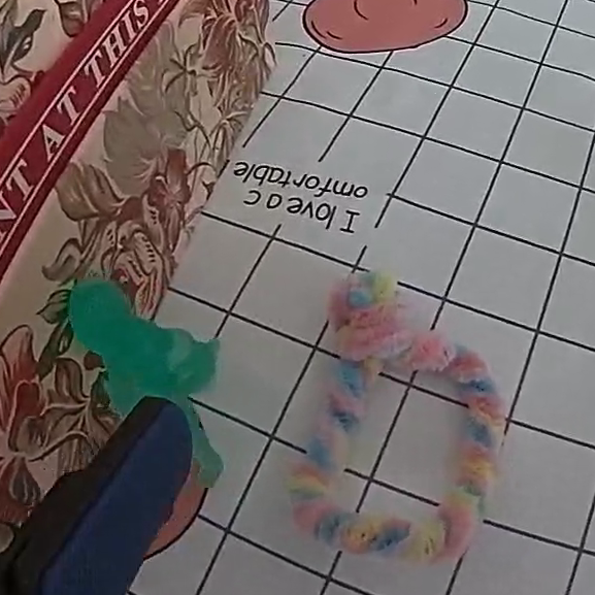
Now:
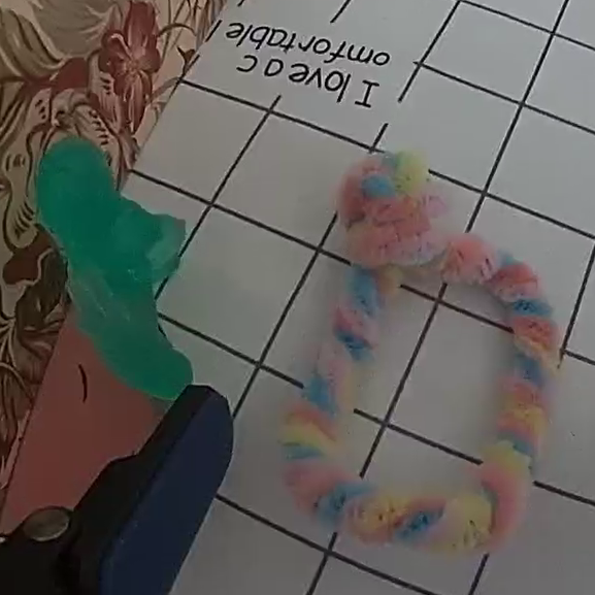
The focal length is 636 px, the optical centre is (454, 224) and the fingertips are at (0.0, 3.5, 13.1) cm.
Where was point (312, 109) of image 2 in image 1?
[306, 235]
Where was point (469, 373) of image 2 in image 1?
[434, 439]
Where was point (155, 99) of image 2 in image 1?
[187, 224]
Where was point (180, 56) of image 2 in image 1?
[204, 188]
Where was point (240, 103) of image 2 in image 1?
[249, 231]
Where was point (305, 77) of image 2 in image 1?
[300, 209]
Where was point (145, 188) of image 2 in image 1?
[178, 300]
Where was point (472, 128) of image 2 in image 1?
[434, 247]
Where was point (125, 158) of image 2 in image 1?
[166, 273]
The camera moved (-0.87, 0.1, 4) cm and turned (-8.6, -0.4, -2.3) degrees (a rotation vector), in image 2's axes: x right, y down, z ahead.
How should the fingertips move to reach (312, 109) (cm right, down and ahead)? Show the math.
Same point in image 1: (306, 235)
Lens distortion: too large to triangulate
Depth by eye: about 15.7 cm
Right of the camera = (x - centre x) * depth / focal length = (312 - 454) * 15.7 / 636 = -3.5 cm
Down from the camera = (y - centre y) * depth / focal length = (109 - 224) * 15.7 / 636 = -2.8 cm
From the fingertips = (right, down, depth) - fingertips = (-3.5, -2.8, 15.7) - (0.0, 3.5, 13.1) = (-3.5, -6.3, 2.6) cm
Is that point where the fingertips would close? no
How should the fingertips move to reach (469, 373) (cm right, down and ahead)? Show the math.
Same point in image 1: (434, 439)
Lens distortion: too large to triangulate
Depth by eye: about 13.1 cm
Right of the camera = (x - centre x) * depth / focal length = (469 - 454) * 13.1 / 636 = 0.3 cm
Down from the camera = (y - centre y) * depth / focal length = (373 - 224) * 13.1 / 636 = 3.1 cm
From the fingertips = (right, down, depth) - fingertips = (0.3, 3.1, 13.1) - (0.0, 3.5, 13.1) = (0.3, -0.4, 0.0) cm
Is that point where the fingertips would close? yes
